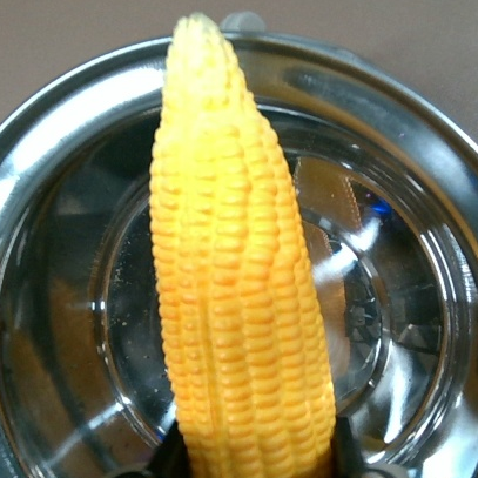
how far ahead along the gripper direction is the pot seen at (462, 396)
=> about 2.5 cm
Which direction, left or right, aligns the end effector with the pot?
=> right
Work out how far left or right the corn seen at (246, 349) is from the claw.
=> left 0.3 cm
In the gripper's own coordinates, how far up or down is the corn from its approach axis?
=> up 4.1 cm
